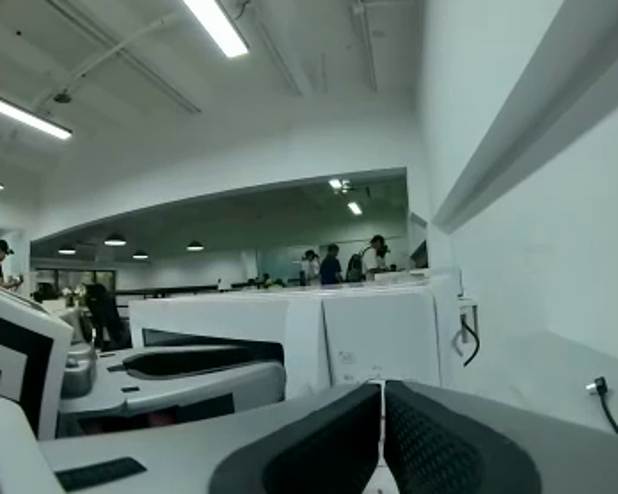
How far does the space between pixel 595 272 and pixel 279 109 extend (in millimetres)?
3415

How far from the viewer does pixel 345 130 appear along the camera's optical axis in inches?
112.29

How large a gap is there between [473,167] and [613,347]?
0.97 meters

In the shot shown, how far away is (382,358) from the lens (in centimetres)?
17.7

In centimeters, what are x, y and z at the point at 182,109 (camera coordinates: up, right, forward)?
(188.4, -185.5, 358.4)

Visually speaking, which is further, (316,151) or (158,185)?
(158,185)

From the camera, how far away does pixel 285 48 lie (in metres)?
2.31

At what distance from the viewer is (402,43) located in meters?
2.00

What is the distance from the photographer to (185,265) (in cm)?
516.8

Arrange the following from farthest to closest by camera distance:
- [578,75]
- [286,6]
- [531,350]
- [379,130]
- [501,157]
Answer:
[379,130] → [286,6] → [501,157] → [531,350] → [578,75]

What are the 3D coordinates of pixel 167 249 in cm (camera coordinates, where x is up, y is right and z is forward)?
(-4.7, -270.3, 514.5)

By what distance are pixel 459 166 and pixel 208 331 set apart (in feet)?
4.43

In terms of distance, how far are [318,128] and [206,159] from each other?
1.50m

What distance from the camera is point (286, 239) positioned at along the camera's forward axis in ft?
15.08

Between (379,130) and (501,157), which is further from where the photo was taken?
(379,130)

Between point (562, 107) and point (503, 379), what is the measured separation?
0.76 m

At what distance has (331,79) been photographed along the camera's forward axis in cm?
281.4

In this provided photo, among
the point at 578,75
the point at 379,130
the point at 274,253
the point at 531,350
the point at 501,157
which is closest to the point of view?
the point at 578,75

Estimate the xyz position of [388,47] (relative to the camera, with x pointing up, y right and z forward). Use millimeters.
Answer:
(1855, 622, 2072)

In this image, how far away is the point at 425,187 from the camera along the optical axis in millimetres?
2504

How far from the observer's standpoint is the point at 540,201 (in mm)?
685

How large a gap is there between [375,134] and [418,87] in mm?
676

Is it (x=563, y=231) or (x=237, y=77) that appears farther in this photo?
(x=237, y=77)
